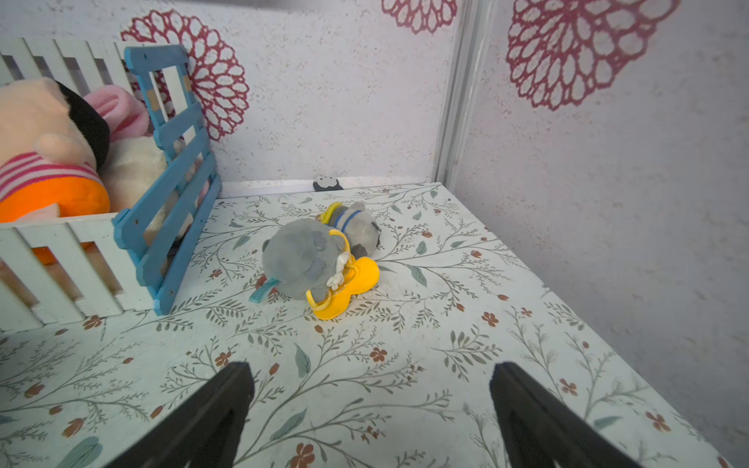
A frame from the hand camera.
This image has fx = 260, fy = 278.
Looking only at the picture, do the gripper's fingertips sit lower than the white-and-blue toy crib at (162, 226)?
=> yes
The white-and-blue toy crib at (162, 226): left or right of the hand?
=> left
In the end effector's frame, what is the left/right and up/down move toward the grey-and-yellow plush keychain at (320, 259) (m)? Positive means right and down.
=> (-0.050, 0.048)
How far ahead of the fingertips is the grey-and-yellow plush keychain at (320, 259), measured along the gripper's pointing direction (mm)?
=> 149
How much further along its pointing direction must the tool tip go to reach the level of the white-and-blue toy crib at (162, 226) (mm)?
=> 186
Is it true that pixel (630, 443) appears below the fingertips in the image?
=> yes
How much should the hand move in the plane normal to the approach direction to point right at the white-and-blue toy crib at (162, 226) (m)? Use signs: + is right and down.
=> (-0.223, 0.034)
